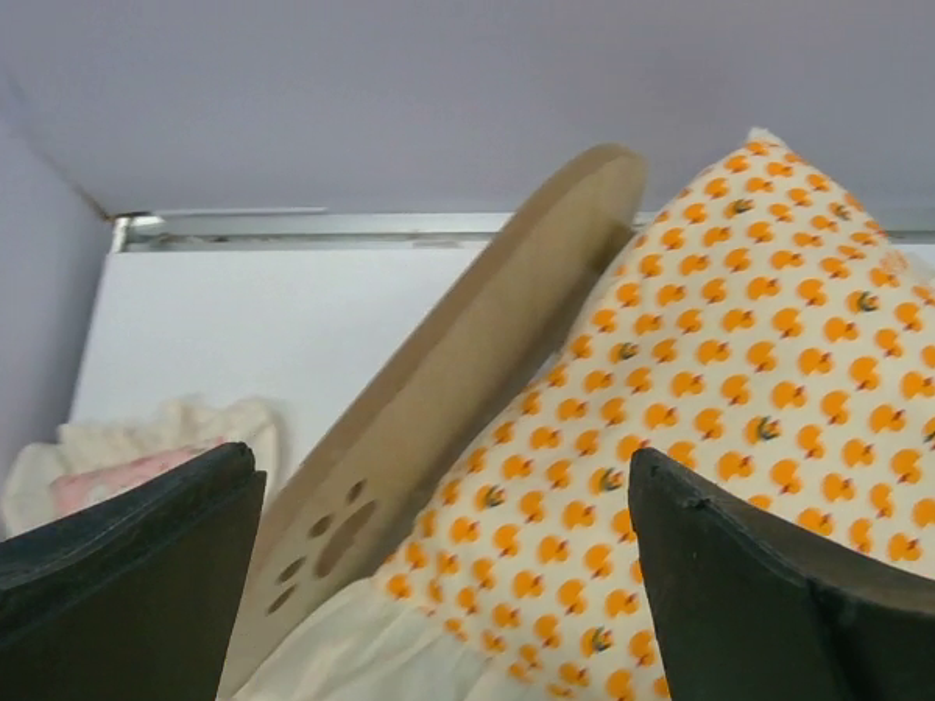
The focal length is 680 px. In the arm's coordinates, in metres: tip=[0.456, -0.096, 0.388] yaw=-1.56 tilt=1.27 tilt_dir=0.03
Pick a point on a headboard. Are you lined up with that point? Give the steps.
Headboard: at (469, 357)
Where the gripper would land if it went straight down: (480, 571)
Gap right in the picture ≈ -0.003 m
Gap up in the picture ≈ 0.095 m
Picture right, in the arm's axes = (cos(yaw), sin(yaw)) = (cos(-1.56), sin(-1.56)) = (0.011, -1.000)
Picture up, in the arm's axes = (-sin(yaw), cos(yaw)) = (1.000, 0.011)
Move = gap right * picture right + gap up * picture up = -0.003 * (0.011, -1.000) + 0.095 * (1.000, 0.011) = (0.095, 0.004) m
New position = tip + move = (0.456, -0.096) + (0.095, 0.004) = (0.551, -0.092) m
Distance to move = sqrt(0.095^2 + 0.004^2) = 0.095 m
Lined up (within 0.02 m)? 0.095 >= 0.02, so no
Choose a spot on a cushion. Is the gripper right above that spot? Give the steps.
Cushion: at (772, 357)
Where the gripper would land if it went straight down: (480, 571)
Gap right in the picture ≈ 0.150 m
Gap up in the picture ≈ 0.101 m
Picture right, in the arm's axes = (cos(yaw), sin(yaw)) = (cos(-1.56), sin(-1.56)) = (0.011, -1.000)
Picture up, in the arm's axes = (-sin(yaw), cos(yaw)) = (1.000, 0.011)
Move = gap right * picture right + gap up * picture up = 0.150 * (0.011, -1.000) + 0.101 * (1.000, 0.011) = (0.103, -0.149) m
New position = tip + move = (0.456, -0.096) + (0.103, -0.149) = (0.559, -0.245) m
Distance to move = sqrt(0.103^2 + (-0.149)^2) = 0.181 m
Lined up (within 0.02 m)? 0.181 >= 0.02, so no
